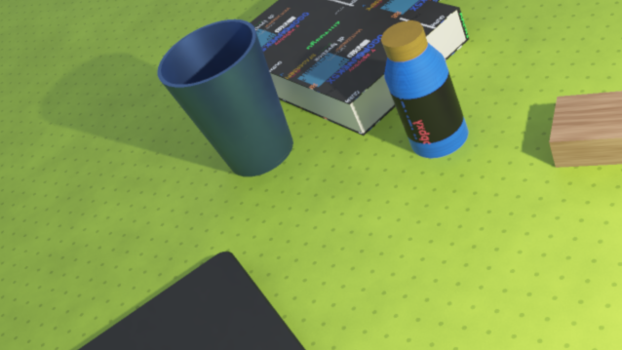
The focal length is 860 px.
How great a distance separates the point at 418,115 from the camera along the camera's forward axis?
0.62 m

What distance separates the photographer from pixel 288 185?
68.3 centimetres

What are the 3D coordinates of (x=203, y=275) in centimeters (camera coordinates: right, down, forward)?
(-7.8, 7.3, 62.5)

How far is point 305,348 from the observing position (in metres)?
0.56

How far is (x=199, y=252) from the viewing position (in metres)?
0.66

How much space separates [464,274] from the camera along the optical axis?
21.73 inches

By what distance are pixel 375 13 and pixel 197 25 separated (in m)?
0.26

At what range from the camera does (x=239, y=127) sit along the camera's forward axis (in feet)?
2.19

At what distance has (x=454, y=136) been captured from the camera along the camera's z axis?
633 mm

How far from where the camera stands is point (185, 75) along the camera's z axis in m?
0.70

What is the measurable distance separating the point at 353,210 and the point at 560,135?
157 mm

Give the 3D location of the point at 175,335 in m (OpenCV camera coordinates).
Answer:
(-0.092, 0.110, 0.591)

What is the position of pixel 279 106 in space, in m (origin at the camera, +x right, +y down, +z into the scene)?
(-0.025, -0.055, 0.692)

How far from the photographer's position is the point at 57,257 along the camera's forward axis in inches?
28.60

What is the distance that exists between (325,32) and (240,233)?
20.9cm
